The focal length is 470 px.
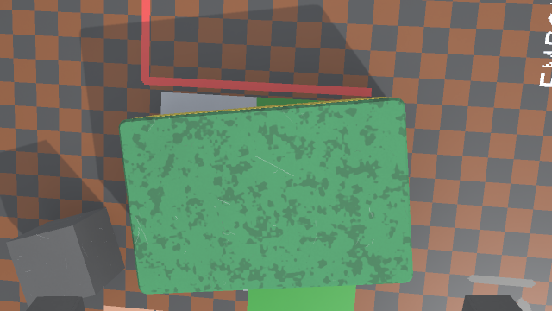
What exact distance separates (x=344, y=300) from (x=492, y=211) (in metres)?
0.08

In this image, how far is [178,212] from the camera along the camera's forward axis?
0.629 feet

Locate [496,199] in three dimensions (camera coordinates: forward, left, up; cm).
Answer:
(21.9, -10.2, -2.1)

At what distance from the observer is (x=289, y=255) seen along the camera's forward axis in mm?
190

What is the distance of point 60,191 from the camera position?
0.24 meters

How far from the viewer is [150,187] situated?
19.1cm

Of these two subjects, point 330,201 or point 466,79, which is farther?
point 466,79

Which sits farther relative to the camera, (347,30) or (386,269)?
(347,30)

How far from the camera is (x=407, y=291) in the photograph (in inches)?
8.99

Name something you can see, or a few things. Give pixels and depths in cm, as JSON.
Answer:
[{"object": "sponge", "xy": [270, 196], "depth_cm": 18.7}, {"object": "block", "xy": [67, 257], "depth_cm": 20.6}]

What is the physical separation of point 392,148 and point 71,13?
16.2cm

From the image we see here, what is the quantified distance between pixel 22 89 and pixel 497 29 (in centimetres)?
22.5

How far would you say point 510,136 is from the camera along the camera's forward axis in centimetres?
21.4

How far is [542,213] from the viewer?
0.715ft

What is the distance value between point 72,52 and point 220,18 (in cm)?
7.4

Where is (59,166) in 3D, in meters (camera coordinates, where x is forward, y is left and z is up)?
(0.235, 0.108, -0.005)

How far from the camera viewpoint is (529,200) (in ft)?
0.71
